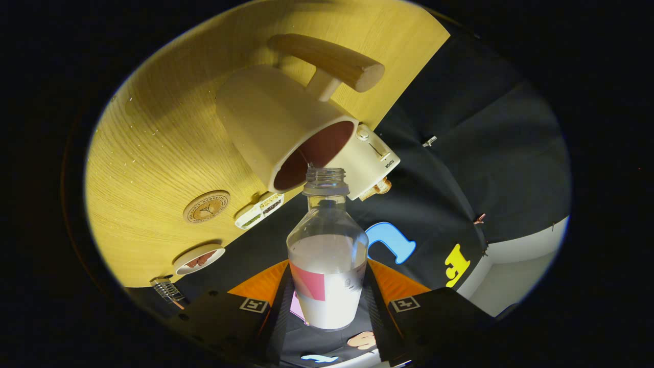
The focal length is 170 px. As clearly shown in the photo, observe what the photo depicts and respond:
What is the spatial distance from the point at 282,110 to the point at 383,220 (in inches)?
31.87

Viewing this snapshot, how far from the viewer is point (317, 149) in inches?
5.28

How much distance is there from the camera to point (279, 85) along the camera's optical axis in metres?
0.08

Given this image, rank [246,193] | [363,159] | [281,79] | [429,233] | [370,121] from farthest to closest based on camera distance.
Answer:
[429,233] → [370,121] → [363,159] → [246,193] → [281,79]

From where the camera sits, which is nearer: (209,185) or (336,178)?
(336,178)

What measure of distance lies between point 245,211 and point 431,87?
1.16 metres

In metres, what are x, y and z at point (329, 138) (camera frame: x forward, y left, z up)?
(0.127, 0.002, 0.047)

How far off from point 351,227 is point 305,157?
7.5 centimetres

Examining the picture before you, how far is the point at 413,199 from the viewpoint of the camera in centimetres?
89.0

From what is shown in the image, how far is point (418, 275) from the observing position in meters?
0.74

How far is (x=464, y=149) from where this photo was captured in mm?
811

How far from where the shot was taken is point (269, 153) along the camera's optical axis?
7.3 centimetres

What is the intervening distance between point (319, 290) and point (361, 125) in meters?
0.46

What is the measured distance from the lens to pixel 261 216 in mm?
391

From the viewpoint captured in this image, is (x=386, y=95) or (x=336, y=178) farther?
(x=386, y=95)

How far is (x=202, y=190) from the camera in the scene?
0.18 meters

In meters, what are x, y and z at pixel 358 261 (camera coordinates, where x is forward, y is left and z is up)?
(0.102, -0.018, -0.054)

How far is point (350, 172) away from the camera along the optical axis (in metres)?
0.44

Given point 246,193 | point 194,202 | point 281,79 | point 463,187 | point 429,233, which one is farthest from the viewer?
point 463,187

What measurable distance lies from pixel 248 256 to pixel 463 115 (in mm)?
1449

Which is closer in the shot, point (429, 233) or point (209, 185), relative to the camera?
point (209, 185)

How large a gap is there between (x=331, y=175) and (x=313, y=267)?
69 millimetres

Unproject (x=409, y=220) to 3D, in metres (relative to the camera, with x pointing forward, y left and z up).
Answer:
(0.837, -0.424, -0.185)
